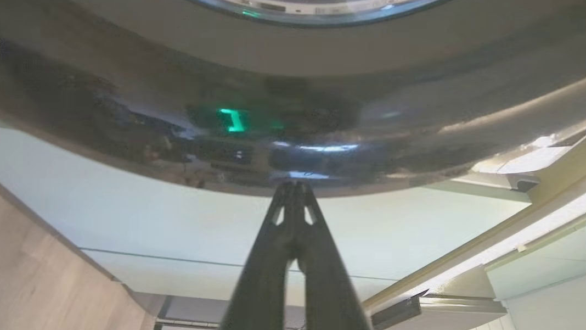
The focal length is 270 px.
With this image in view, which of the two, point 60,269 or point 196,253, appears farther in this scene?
point 60,269

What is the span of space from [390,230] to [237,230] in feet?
0.84

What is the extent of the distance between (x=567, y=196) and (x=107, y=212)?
700 mm

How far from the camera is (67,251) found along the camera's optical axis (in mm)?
778

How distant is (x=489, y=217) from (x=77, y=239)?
0.83m

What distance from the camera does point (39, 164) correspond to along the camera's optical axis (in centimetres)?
37.3

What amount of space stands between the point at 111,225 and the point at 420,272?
651 mm

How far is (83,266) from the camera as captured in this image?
2.897ft

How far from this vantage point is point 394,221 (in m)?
0.40

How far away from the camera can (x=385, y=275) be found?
61.6 cm

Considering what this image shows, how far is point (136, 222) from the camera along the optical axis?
0.50 m

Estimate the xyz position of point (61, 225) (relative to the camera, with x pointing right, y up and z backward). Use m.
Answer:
(-0.483, -0.127, -0.566)

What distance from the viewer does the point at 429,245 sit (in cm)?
46.8

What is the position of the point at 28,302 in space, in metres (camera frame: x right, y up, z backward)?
(-0.655, -0.341, -0.659)

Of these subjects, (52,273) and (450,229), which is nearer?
(450,229)

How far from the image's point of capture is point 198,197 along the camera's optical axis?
39.6cm

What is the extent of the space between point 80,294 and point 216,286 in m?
0.47

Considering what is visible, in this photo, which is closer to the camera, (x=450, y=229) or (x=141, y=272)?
(x=450, y=229)

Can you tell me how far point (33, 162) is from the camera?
14.61 inches

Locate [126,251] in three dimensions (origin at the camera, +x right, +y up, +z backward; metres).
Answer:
(-0.398, -0.208, -0.655)

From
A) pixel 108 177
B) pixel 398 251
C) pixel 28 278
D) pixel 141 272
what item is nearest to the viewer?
pixel 108 177

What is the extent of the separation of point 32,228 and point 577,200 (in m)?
1.03

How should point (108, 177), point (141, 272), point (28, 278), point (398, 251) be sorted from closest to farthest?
point (108, 177), point (398, 251), point (28, 278), point (141, 272)
